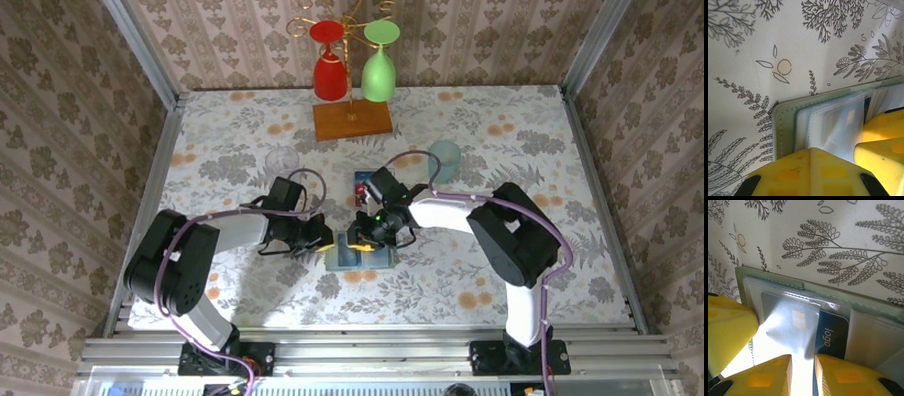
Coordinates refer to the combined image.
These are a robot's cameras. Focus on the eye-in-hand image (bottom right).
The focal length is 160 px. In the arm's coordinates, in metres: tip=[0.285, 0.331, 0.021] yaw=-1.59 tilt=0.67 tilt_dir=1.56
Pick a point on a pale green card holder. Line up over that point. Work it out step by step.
Pale green card holder: at (740, 279)
Going straight down, the gripper lands at: (811, 355)
Offset right in the image ≈ -0.063 m
Offset up in the image ≈ 0.036 m
Image right, in the arm's axes = (cos(yaw), sin(yaw)) = (cos(-1.59), sin(-1.59)) = (-0.019, -1.000)
Image up, in the arm's axes = (-sin(yaw), cos(yaw)) = (1.000, -0.019)
Move = offset right × image right + offset up × image up = -0.063 × (-0.019, -1.000) + 0.036 × (1.000, -0.019) = (0.037, 0.062) m
Goal = tip + move = (0.285, 0.331) + (0.037, 0.062) = (0.322, 0.393) m
Length of the move = √(0.037² + 0.062²) = 0.072 m
Lined up before the move (within 0.02 m)? 0.072 ≥ 0.02, so no
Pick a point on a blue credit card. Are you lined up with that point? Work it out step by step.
Blue credit card: at (831, 333)
Going straight down, the gripper lands at: (811, 355)
Offset right in the image ≈ 0.012 m
Offset up in the image ≈ 0.022 m
Image right, in the arm's axes = (cos(yaw), sin(yaw)) = (cos(-1.59), sin(-1.59)) = (-0.019, -1.000)
Image up, in the arm's axes = (-sin(yaw), cos(yaw)) = (1.000, -0.019)
Move = offset right × image right + offset up × image up = 0.012 × (-0.019, -1.000) + 0.022 × (1.000, -0.019) = (0.022, -0.012) m
Goal = tip + move = (0.285, 0.331) + (0.022, -0.012) = (0.307, 0.319) m
Length of the move = √(0.022² + (-0.012)²) = 0.025 m
Lined up (within 0.02 m)? 0.025 ≥ 0.02, so no
